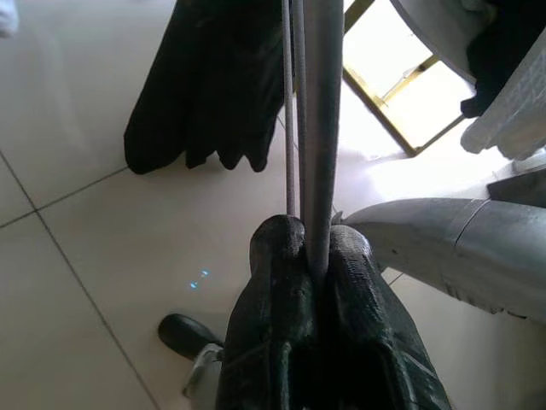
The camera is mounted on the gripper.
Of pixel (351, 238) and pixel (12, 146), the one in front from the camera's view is pixel (351, 238).
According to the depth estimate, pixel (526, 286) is 0.252 metres from the camera.
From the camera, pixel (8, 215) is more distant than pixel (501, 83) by 0.164 metres.
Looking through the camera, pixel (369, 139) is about 0.913 metres away.
